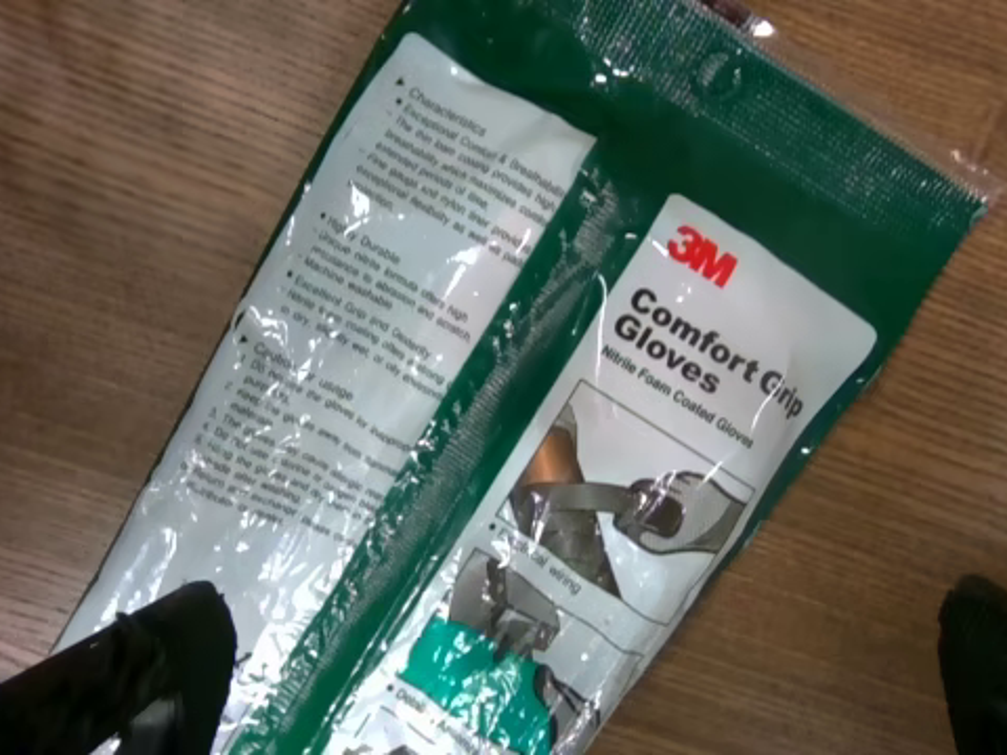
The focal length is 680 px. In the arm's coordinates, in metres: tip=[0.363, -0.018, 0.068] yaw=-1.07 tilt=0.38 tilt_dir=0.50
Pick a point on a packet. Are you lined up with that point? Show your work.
Packet: at (607, 254)
Where the gripper would land: (581, 504)
Gap right in the picture: about 0.005 m
Gap up in the picture: about 0.057 m
Picture right, in the arm's axes = (cos(yaw), sin(yaw)) = (cos(-1.07), sin(-1.07)) = (0.480, -0.877)
Picture up, in the arm's axes = (-sin(yaw), cos(yaw)) = (0.877, 0.480)
Move = gap right * picture right + gap up * picture up = 0.005 * (0.480, -0.877) + 0.057 * (0.877, 0.480) = (0.052, 0.023) m
New position = tip + move = (0.363, -0.018) + (0.052, 0.023) = (0.415, 0.005) m
Length of the move = sqrt(0.052^2 + 0.023^2) = 0.057 m
Lined up (within 0.02 m)? 0.057 >= 0.02, so no
